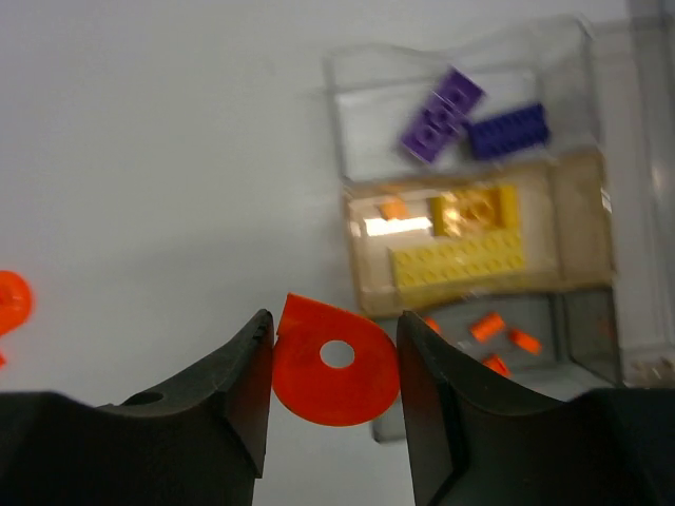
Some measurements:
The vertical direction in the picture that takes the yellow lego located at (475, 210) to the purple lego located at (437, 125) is up.
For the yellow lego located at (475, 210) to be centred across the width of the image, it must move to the left.
